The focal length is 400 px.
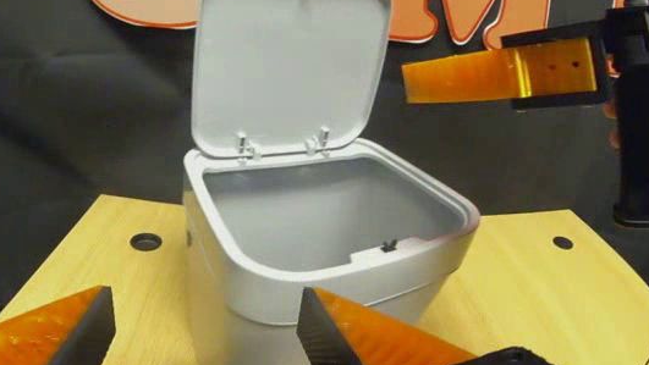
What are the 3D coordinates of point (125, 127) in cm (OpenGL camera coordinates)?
(-35.6, 10.7, -62.6)

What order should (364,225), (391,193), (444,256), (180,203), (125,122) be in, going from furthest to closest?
(180,203) → (125,122) → (364,225) → (391,193) → (444,256)

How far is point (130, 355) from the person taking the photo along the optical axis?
42.5 centimetres

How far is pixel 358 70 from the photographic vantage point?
15.60 inches

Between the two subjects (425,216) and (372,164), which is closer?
(425,216)

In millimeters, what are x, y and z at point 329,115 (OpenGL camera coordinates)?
(6, 81, -416)

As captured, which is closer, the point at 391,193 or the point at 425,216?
the point at 425,216

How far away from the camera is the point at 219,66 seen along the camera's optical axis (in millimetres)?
318

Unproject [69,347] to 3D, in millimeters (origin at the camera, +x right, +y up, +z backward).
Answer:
(-69, -61, -89)

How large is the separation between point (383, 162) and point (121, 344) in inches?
16.69

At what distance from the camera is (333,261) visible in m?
0.537

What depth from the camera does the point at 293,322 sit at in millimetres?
249

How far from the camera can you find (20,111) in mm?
521

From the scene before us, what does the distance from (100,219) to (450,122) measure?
698 mm

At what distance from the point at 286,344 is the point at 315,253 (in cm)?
27.0

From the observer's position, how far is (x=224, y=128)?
0.361 m

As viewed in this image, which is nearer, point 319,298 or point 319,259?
point 319,298

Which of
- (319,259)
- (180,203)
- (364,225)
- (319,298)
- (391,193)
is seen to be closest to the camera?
(319,298)

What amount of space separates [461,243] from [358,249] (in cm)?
20.9

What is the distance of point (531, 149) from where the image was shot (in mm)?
758

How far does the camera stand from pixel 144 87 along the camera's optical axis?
0.582 meters

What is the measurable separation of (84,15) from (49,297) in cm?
52.1

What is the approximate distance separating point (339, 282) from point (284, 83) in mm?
222
